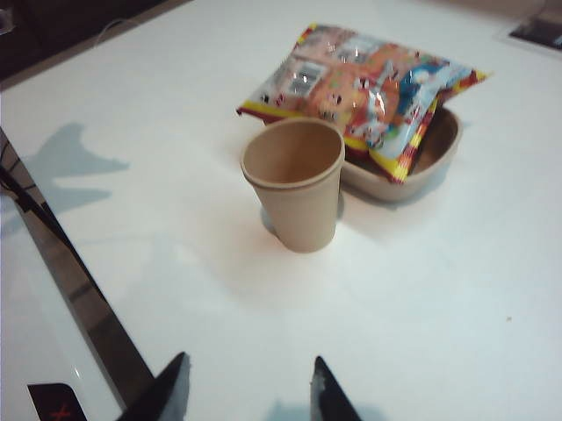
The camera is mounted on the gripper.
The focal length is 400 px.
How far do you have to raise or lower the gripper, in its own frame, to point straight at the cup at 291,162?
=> It's 2.5in down in the gripper's frame.
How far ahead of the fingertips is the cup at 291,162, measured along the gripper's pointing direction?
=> 9.8in from the fingertips.
